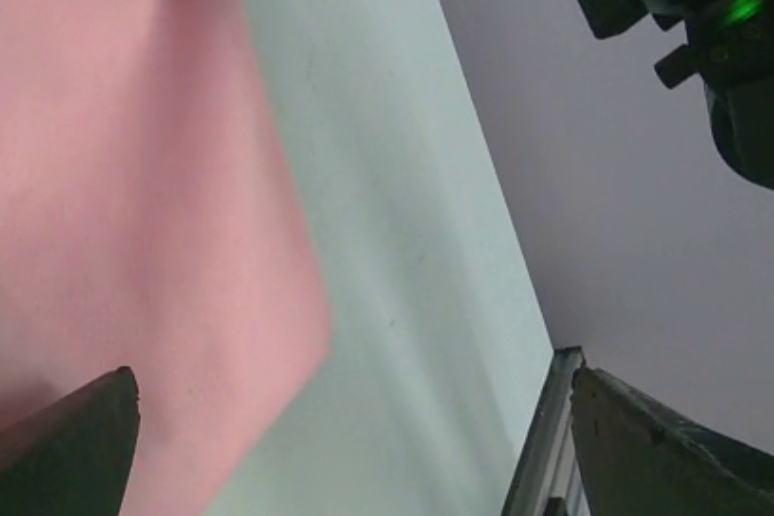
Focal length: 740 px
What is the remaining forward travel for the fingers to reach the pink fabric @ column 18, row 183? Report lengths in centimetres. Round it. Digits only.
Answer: 5
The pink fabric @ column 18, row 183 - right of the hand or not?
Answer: no
